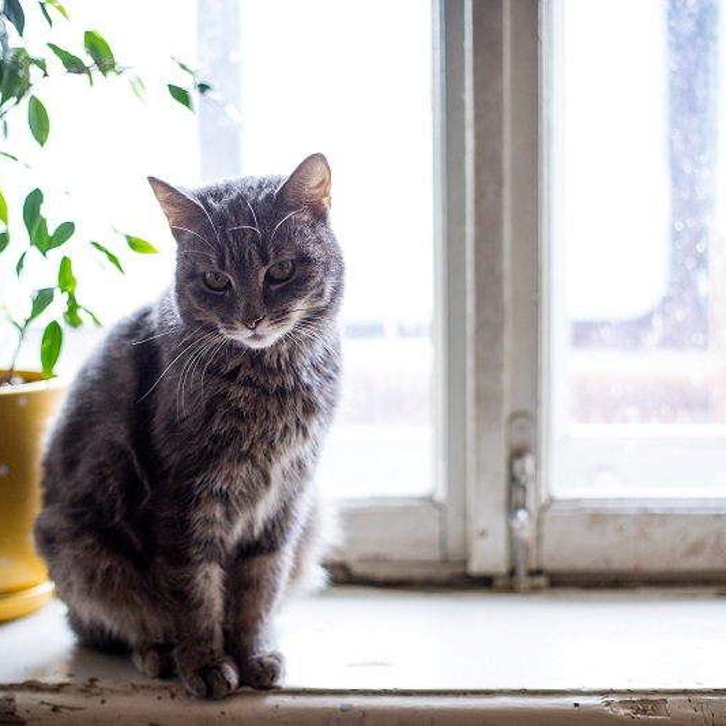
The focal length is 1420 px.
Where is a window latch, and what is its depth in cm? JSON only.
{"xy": [522, 521], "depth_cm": 106.0}
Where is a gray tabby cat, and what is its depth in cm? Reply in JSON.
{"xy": [203, 440], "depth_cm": 91.7}
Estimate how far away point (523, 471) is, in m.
1.060
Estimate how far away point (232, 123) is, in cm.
109.5
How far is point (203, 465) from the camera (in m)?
0.920
